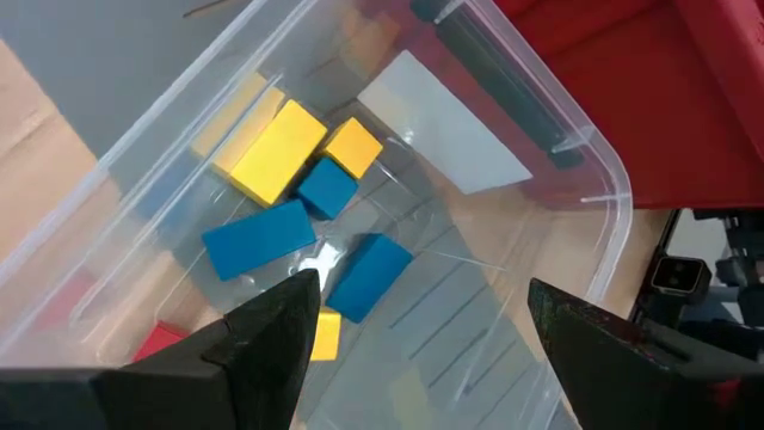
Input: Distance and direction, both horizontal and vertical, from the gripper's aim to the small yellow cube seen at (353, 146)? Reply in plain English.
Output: 1.3 inches to the left and 0.4 inches up to line up with the small yellow cube seen at (353, 146).
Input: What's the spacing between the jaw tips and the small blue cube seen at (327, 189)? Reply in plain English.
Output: My estimate: 6.4 inches.
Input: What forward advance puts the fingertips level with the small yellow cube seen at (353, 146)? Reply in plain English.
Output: 6.9 inches.
